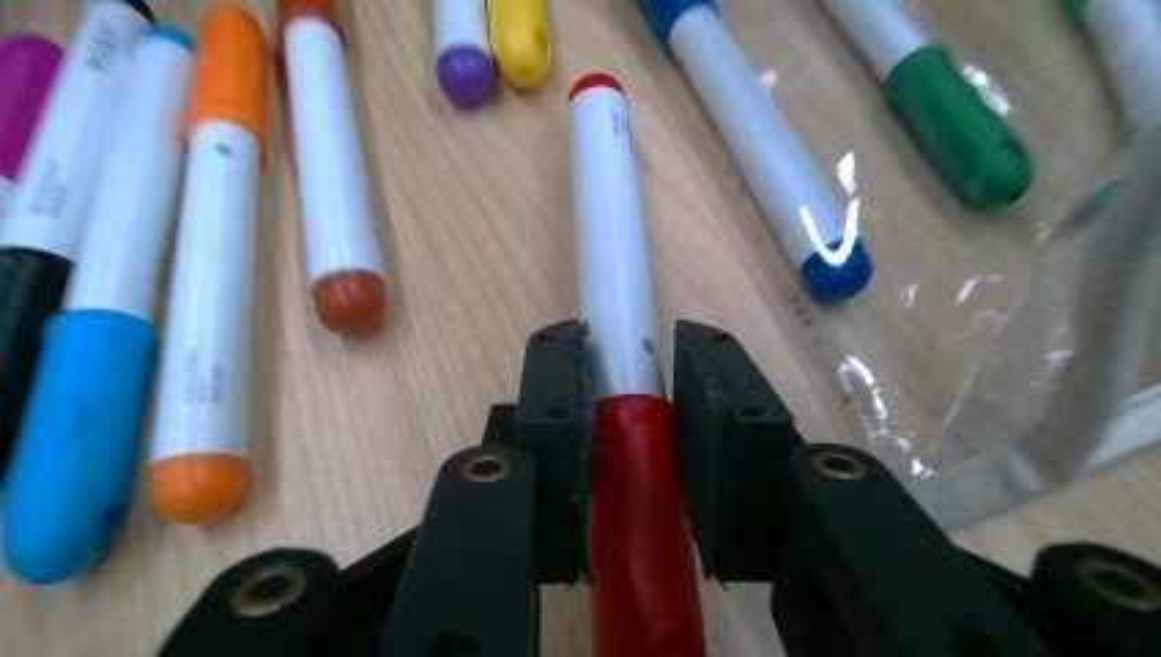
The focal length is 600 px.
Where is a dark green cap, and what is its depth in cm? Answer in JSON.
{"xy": [965, 138], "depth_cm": 14.9}
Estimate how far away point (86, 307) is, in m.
0.114
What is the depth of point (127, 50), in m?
0.150
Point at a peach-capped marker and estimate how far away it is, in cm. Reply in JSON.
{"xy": [203, 390], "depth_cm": 10.9}
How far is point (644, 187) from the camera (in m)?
0.153
